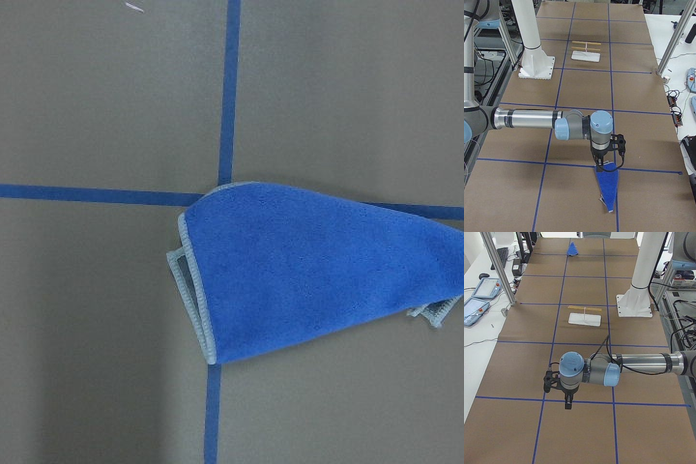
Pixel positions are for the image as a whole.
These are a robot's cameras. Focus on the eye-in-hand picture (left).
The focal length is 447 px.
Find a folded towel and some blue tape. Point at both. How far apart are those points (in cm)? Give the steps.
Folded towel: pixel (337, 280), depth ≈ 33.4 cm
Blue tape: pixel (230, 97), depth ≈ 34.3 cm
Difference across the image ≈ 16.1 cm
Depth difference = 34.3 - 33.4 = 0.9 cm
Total distance = sqrt(difference across the image^2 + depth difference^2) = sqrt(16.1^2 + 0.9^2) = 16.1 cm
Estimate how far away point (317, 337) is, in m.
0.329
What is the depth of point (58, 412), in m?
0.326
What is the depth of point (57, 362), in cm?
32.8
